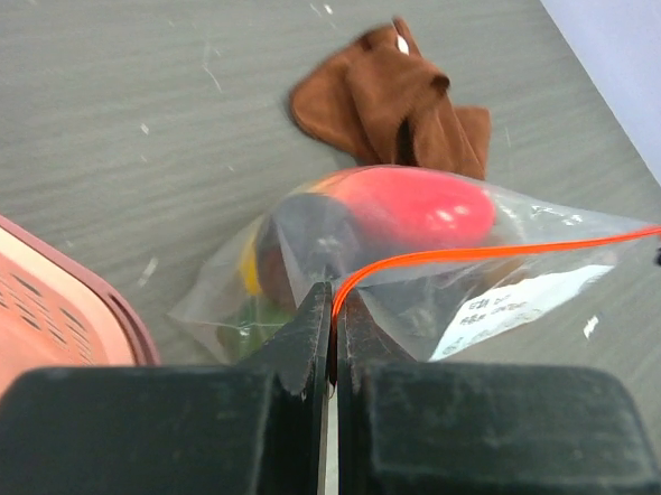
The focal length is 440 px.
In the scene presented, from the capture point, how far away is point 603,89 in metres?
0.676

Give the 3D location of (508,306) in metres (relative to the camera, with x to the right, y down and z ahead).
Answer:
(0.083, 0.028, 0.204)

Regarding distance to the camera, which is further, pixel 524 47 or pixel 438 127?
pixel 524 47

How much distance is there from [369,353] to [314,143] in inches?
14.02

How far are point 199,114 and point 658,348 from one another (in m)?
0.561

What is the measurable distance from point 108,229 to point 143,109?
113 millimetres

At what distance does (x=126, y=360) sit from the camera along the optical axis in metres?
0.149

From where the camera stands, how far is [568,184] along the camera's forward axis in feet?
1.784

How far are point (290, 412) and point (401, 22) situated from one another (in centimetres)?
53.5

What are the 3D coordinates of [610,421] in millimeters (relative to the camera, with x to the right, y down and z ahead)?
(21, 13, 32)

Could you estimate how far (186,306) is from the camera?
1.081ft

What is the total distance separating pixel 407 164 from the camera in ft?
1.371

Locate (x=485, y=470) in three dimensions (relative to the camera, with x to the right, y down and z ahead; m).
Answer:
(0.011, 0.015, 0.030)

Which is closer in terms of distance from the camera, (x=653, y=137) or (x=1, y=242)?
(x=1, y=242)

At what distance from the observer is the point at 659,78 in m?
0.620

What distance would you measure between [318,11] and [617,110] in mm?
499

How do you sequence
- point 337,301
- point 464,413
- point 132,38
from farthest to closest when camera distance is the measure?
point 132,38, point 337,301, point 464,413

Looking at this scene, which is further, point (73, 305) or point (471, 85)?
point (471, 85)

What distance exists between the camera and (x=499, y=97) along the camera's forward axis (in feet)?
1.809

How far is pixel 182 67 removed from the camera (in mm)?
399

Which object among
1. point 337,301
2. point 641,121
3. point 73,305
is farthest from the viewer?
point 641,121

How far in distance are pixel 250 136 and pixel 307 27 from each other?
16.2 cm

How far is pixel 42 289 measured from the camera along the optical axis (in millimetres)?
162
